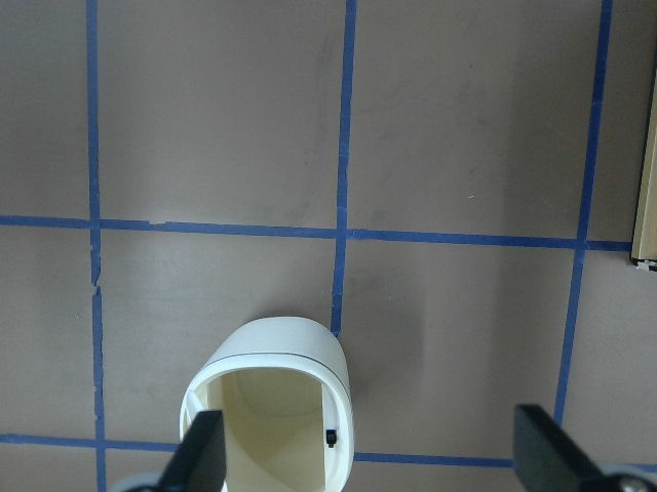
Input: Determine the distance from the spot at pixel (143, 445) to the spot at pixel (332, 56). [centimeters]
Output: They're about 44.1 cm apart.
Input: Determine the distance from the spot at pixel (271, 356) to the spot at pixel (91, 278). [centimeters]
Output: They're about 23.9 cm apart.
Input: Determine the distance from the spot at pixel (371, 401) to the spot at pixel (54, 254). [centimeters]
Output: They're about 35.1 cm apart.
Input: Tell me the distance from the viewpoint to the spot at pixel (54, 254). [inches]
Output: About 18.6 in.
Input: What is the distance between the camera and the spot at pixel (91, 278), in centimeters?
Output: Somewhere near 47.5 cm.
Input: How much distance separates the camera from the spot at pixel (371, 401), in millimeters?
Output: Estimated at 490 mm.
